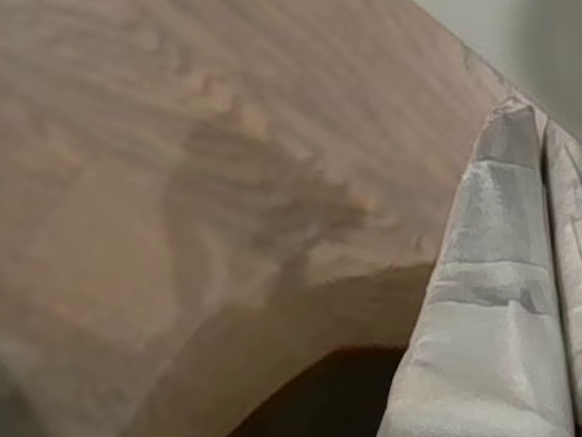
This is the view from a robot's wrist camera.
Depth estimate for the spot at pixel (133, 416), please.
Answer: About 99.6 cm from the camera.
Compare the depth of the spot at pixel (35, 275) and the spot at pixel (312, 164). Which is farther?
Answer: Probably the spot at pixel (35, 275).
i need the depth for the spot at pixel (111, 402)
Answer: 99.3 cm.
Please report the distance between the lens and the spot at pixel (212, 351).
Answer: Depth: 93.3 cm.
Could you work out the distance between the spot at pixel (212, 351) and the spot at pixel (111, 402)?
Answer: About 14.0 cm, straight-line.
Distance of the spot at pixel (63, 398) relative to the spot at pixel (35, 275)?
Answer: Looks like 15.4 cm.
